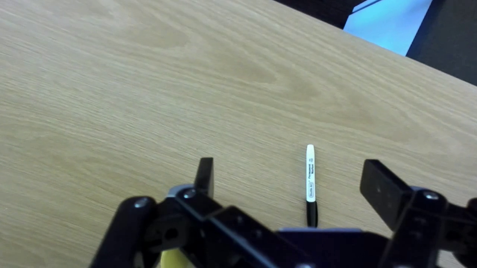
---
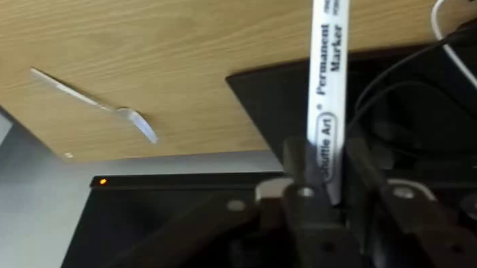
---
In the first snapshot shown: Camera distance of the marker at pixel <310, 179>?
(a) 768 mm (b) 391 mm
(b) 391 mm
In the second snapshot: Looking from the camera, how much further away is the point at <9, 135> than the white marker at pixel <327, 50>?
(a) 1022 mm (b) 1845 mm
(a) 1022 mm
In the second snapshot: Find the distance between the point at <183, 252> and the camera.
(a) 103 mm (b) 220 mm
(a) 103 mm
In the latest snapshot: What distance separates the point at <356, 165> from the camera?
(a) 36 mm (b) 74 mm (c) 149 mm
(c) 149 mm
